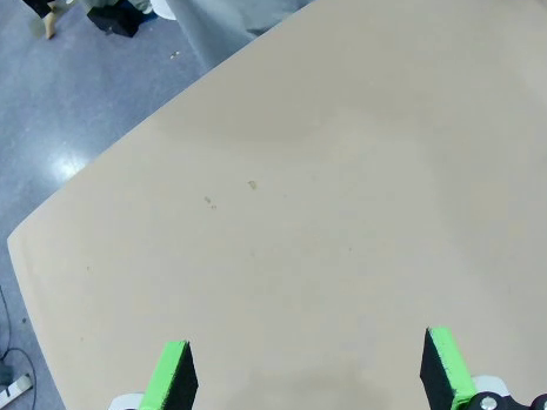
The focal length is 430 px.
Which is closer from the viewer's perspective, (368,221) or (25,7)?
(368,221)

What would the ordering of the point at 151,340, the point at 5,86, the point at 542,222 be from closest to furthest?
the point at 542,222
the point at 151,340
the point at 5,86

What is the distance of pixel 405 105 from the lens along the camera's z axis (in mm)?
485

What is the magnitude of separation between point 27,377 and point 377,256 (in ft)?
5.464

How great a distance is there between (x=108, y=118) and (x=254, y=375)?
1.605 meters

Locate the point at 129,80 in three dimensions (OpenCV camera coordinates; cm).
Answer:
(-64.8, -56.6, 179.9)

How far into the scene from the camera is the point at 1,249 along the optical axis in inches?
66.78

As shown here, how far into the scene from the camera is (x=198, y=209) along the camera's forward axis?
51.1cm

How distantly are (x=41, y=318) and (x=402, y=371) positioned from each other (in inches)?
18.72

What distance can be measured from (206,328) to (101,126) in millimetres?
1536

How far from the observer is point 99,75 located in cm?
186.4

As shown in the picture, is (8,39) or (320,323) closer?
(320,323)

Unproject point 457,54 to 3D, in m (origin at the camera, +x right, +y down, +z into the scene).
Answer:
(0.236, -0.192, 0.488)

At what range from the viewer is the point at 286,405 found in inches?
16.31

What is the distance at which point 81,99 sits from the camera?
6.051ft

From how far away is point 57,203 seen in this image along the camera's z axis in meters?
0.575

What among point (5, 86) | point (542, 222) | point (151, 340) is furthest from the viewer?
point (5, 86)

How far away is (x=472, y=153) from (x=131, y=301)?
44.2 cm

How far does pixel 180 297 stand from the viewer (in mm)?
482

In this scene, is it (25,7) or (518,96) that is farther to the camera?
(25,7)

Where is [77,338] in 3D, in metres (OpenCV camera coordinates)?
(-0.257, 0.177, 0.500)

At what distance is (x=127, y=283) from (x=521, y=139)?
50.8 cm

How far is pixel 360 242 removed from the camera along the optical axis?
1.473 ft
